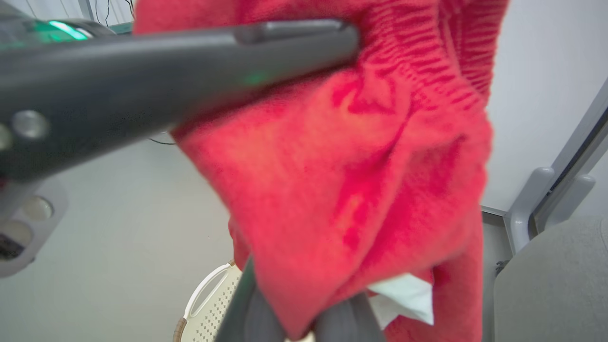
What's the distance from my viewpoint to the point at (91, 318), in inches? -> 21.0
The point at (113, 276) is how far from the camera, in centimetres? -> 61.9
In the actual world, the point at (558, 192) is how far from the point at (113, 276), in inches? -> 46.4
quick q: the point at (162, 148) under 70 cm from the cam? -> No
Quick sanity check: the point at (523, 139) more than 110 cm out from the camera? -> No
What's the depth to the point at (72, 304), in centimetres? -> 56.2
